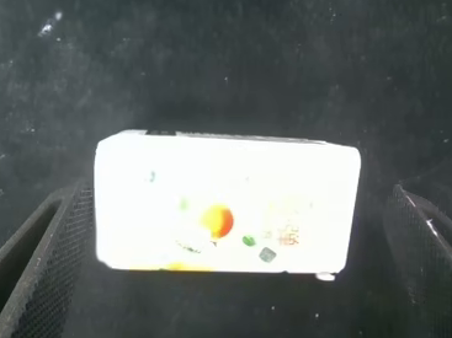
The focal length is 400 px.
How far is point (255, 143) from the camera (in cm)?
11.9
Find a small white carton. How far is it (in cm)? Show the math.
Location: (229, 204)
Edges: (94, 199), (355, 206)
Size in pixels = sqrt((355 - 94)^2 + (206 - 199)^2) = 261 px
Real size ≈ 7.9 cm
Distance from the camera = focal length * real size / size in pixels = 400 * 7.9 / 261 = 12.1 cm
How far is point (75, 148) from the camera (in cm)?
15.1
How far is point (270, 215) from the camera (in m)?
0.121
